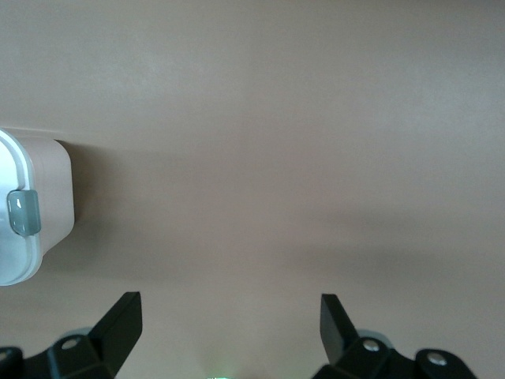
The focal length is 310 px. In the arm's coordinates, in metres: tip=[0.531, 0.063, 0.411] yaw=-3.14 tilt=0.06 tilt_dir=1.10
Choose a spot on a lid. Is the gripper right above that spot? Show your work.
Lid: at (20, 215)
Where the gripper would land: (252, 184)
Offset right in the image ~ -0.313 m
Offset up in the image ~ -0.013 m
Image right, in the arm's axes = (cos(yaw), sin(yaw)) = (cos(-3.14), sin(-3.14)) = (-1.000, -0.002)
Image up, in the arm's axes = (-sin(yaw), cos(yaw)) = (0.002, -1.000)
Move = offset right * image right + offset up * image up = -0.313 * (-1.000, -0.002) + (-0.013) * (0.002, -1.000) = (0.313, 0.014) m
Target = tip + move = (0.531, 0.063) + (0.313, 0.014) = (0.844, 0.077) m
Length of the move = sqrt(0.313**2 + 0.014**2) = 0.313 m
Lined up (within 0.02 m)? 0.313 >= 0.02, so no
